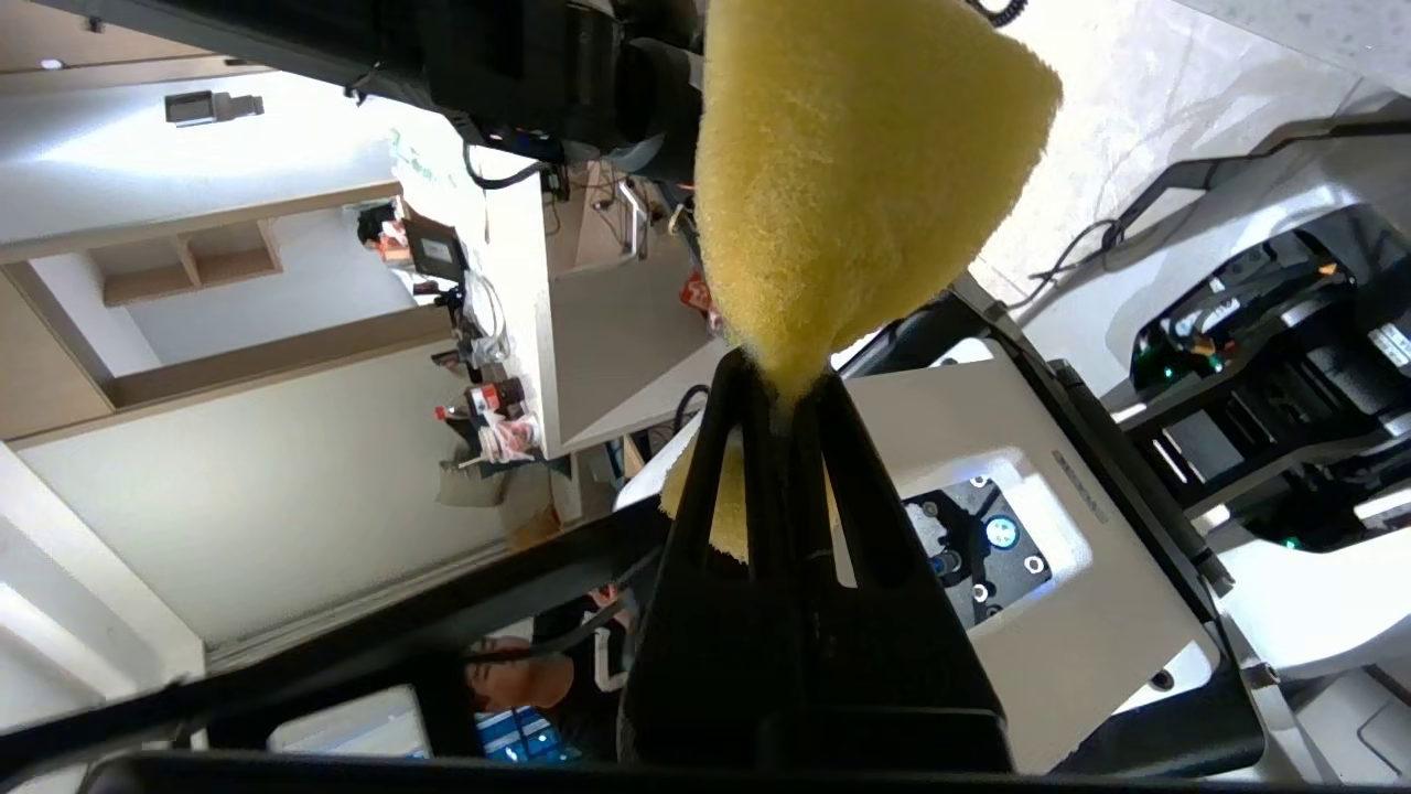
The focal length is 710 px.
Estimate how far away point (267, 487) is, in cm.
379.3
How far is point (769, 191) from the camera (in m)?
0.10
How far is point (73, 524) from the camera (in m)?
3.36
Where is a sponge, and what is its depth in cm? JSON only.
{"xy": [879, 106], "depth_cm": 10.1}
